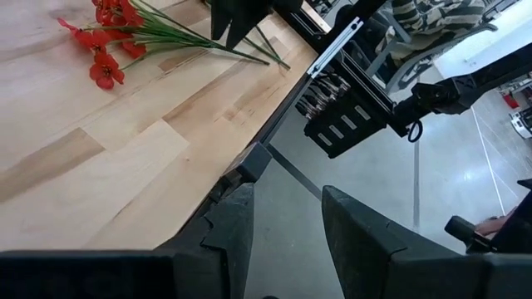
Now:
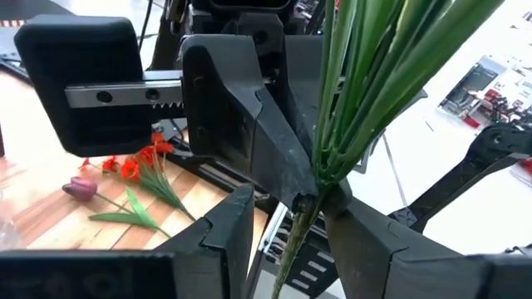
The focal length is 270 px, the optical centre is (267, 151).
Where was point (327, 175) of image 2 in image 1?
moved
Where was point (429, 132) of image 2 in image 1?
hidden
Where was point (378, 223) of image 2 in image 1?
on the gripper
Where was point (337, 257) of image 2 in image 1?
on the gripper
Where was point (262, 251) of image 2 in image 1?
[311, 74]
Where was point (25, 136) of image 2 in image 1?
out of view
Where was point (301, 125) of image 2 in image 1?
out of view
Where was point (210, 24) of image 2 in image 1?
out of view
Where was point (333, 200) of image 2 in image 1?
on the gripper
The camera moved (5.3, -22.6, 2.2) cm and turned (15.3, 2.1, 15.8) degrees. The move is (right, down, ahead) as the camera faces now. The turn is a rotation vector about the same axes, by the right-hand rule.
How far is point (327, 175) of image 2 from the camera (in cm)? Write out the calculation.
Same point in image 1: it moved, so can't triangulate
Depth ≈ 8.6 cm
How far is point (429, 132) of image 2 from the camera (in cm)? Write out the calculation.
Same point in image 1: hidden, so can't triangulate
Depth ≈ 530.8 cm
